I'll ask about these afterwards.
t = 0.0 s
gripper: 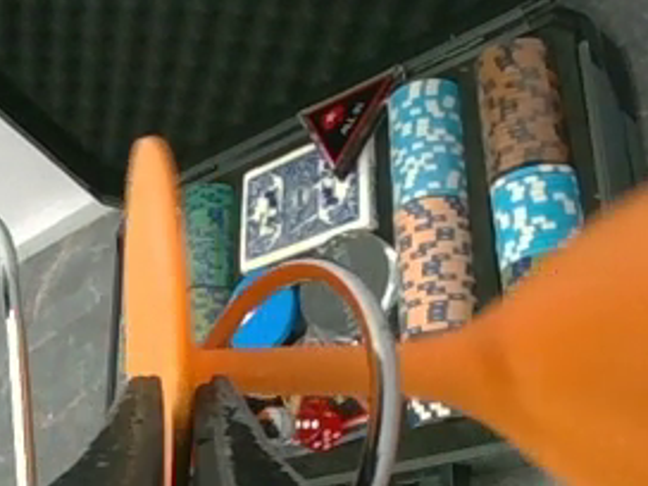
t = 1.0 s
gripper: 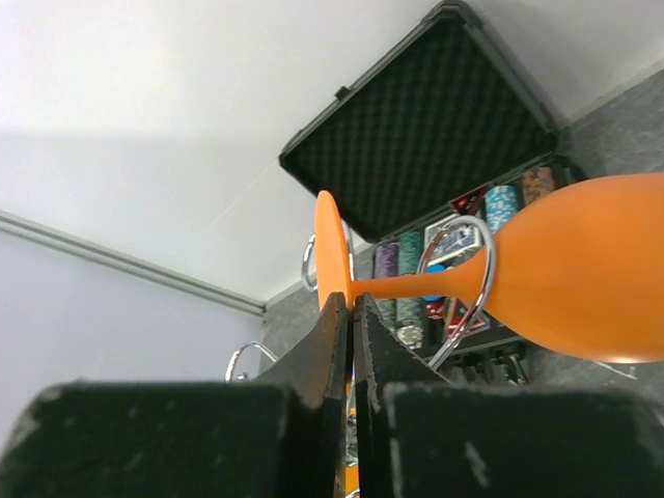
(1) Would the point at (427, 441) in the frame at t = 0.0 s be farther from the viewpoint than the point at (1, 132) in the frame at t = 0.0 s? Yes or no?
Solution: no
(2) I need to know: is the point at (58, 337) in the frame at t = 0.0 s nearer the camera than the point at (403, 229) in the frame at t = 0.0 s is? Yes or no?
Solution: no
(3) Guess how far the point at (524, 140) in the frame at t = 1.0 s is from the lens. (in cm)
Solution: The estimated depth of the point at (524, 140) in the frame at t = 1.0 s from the camera is 51 cm.
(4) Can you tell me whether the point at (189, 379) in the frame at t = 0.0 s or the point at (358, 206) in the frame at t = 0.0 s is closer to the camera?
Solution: Weighing the point at (189, 379) in the frame at t = 0.0 s against the point at (358, 206) in the frame at t = 0.0 s for camera distance, the nearer is the point at (189, 379) in the frame at t = 0.0 s.
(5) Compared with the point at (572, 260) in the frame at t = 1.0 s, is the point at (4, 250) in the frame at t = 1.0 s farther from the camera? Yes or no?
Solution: yes
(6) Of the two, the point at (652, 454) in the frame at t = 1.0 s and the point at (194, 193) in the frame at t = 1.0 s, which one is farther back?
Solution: Depth comparison of the point at (652, 454) in the frame at t = 1.0 s and the point at (194, 193) in the frame at t = 1.0 s: the farther is the point at (194, 193) in the frame at t = 1.0 s.
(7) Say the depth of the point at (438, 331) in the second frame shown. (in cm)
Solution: The distance between the lens and the point at (438, 331) in the second frame shown is 56 cm.
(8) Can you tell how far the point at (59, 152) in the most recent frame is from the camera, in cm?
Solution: The point at (59, 152) in the most recent frame lies at roughly 74 cm from the camera.
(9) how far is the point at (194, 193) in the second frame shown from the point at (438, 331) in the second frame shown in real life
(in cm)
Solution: The point at (438, 331) in the second frame shown and the point at (194, 193) in the second frame shown sit about 49 cm from each other.
